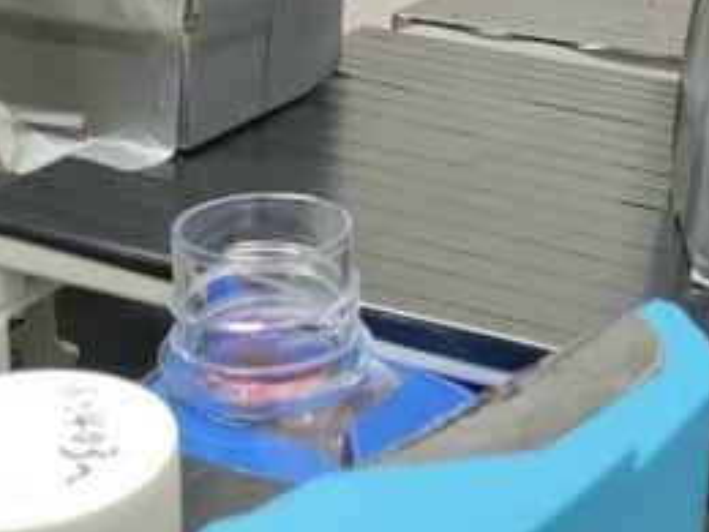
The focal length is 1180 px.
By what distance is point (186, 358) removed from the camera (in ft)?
0.736

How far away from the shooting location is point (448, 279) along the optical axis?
29.0 cm

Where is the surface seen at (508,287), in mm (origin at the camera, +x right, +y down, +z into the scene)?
(37, 5, 286)

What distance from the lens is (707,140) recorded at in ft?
0.907

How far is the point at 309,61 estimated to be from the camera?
409 mm

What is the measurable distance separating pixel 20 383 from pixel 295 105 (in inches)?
9.64

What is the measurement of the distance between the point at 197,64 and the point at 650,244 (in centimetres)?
13.9

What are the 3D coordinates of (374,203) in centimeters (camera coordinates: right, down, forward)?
(0.6, -1.8, 33.3)

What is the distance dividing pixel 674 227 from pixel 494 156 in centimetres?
7.0

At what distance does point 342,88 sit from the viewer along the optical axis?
42.9cm

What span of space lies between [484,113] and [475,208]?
0.088 metres

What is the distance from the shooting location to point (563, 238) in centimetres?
31.5

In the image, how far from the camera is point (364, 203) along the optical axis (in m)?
0.332

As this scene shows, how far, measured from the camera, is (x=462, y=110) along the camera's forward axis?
0.414m

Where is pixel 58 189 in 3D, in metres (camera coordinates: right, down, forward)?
(-0.077, -0.021, 0.331)

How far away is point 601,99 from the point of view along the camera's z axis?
43.5 cm

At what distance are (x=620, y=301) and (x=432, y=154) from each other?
0.357 ft
